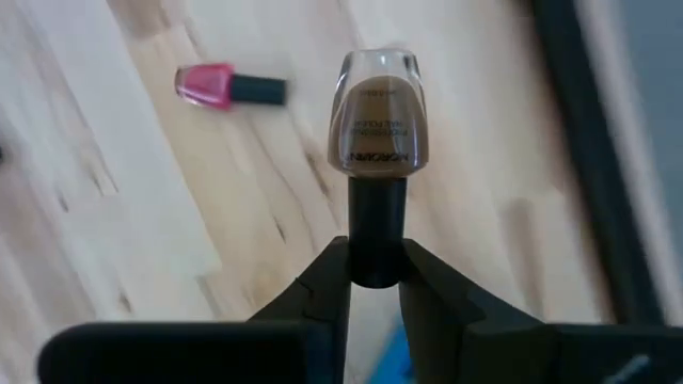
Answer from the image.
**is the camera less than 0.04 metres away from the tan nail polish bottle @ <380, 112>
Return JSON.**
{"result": false}

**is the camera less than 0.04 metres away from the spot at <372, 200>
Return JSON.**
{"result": false}

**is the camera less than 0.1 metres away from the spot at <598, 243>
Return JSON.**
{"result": false}

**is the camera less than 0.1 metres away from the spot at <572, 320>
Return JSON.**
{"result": false}

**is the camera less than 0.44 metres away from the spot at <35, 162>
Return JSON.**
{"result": true}

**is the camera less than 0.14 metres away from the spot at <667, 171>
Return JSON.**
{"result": false}

